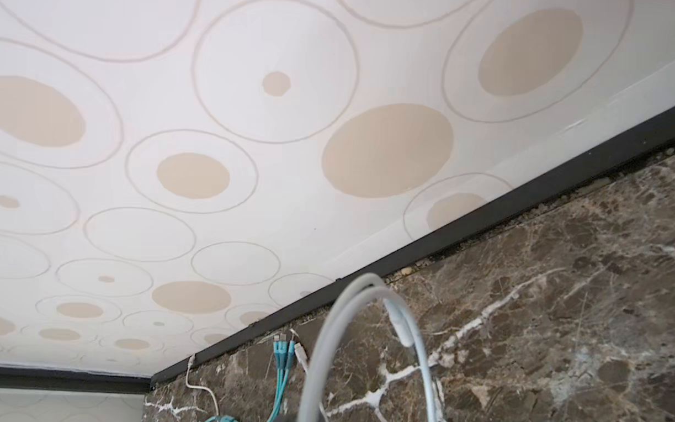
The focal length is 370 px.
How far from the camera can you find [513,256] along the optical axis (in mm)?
308

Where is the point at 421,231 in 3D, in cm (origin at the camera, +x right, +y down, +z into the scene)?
(8.4, 2.0, 39.1)

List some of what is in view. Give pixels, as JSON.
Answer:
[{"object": "white cable", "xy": [367, 294]}]

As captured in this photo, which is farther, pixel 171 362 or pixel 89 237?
pixel 171 362

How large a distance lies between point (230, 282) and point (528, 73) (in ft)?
1.220

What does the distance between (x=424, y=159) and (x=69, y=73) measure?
0.254 metres

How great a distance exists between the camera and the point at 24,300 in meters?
0.430

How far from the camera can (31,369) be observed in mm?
639

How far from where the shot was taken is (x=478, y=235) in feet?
1.122

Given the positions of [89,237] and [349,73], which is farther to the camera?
[89,237]

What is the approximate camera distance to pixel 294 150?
28.6 centimetres

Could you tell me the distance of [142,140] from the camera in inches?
10.01

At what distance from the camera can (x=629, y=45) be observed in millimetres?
248

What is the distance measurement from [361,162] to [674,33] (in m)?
0.201

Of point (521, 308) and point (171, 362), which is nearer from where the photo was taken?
point (521, 308)

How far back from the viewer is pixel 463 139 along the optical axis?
0.301 m

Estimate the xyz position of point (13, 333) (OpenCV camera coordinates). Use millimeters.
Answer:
(-494, 175, 511)

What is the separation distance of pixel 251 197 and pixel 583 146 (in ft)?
0.882
